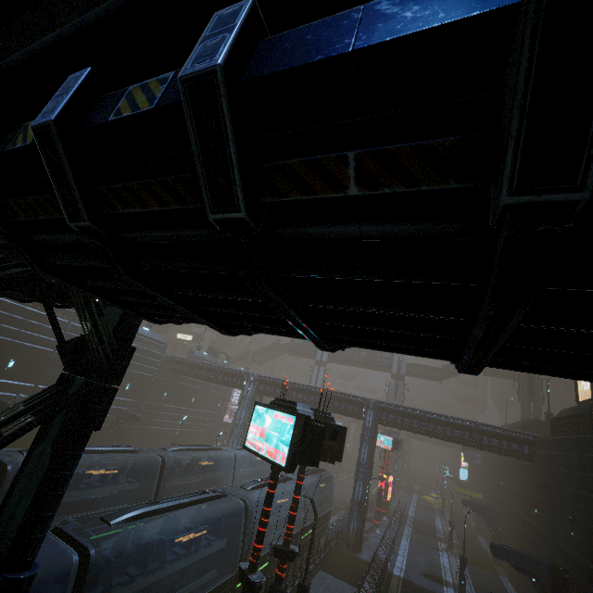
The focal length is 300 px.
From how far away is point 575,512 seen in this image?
16734 mm

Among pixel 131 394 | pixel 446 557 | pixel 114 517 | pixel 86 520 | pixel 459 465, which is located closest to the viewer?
pixel 114 517

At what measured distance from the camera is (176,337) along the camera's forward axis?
245ft

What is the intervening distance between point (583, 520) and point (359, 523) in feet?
50.1

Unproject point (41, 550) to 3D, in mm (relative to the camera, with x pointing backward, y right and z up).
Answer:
(-7941, -6837, -6812)

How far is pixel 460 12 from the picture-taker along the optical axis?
3.35ft

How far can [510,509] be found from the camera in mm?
28078

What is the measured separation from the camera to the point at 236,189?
4.85 feet

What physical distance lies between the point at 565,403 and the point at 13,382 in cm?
8913

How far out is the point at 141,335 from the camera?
36.0 metres

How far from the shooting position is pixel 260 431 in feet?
31.2

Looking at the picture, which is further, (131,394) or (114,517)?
(131,394)

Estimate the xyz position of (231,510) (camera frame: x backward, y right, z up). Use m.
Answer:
(-14.50, -3.19, -10.44)

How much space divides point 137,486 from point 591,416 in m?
25.6

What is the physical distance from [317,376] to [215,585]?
43.8 m

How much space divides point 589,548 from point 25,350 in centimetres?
4040

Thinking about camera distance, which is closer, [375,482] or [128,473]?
[128,473]

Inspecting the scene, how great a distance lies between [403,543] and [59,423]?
3656 centimetres

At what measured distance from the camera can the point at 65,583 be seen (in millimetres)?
7312

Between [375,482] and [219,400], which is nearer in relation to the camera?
[219,400]

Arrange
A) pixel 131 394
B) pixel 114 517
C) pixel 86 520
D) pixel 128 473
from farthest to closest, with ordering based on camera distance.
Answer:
1. pixel 131 394
2. pixel 128 473
3. pixel 86 520
4. pixel 114 517

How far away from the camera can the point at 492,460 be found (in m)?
37.4

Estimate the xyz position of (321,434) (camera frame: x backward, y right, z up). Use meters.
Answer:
(-8.80, 0.76, -4.08)
